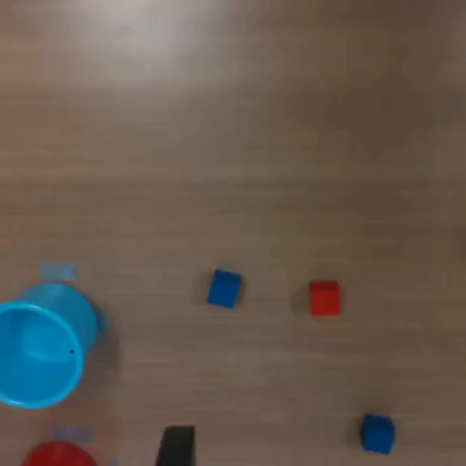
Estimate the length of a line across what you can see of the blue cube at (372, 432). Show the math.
Actual size ≈ 3.2 cm
Edge pixels: (360, 430), (394, 437)
Size in the image = sqrt((394 - 360)^2 + (437 - 430)^2) = 35 px
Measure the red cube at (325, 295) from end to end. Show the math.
Actual size ≈ 3.3 cm
Edge pixels: (325, 281), (325, 316)
Size in the image = 316 - 281 = 35 px
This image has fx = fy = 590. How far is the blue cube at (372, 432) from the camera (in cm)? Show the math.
Distance = focal length * actual size / size in the image = 590 * 3.2 / 35 = 53.9 cm
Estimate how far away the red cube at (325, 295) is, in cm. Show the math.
Distance = focal length * actual size / size in the image = 590 * 3.3 / 35 = 55.6 cm
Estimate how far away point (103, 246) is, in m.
0.56
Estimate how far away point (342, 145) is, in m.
0.52
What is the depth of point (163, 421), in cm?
60.3
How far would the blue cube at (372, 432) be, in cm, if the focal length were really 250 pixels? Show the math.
Distance = focal length * actual size / size in the image = 250 * 3.2 / 35 = 22.9 cm
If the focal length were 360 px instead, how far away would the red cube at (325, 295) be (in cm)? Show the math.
Distance = focal length * actual size / size in the image = 360 * 3.3 / 35 = 33.9 cm
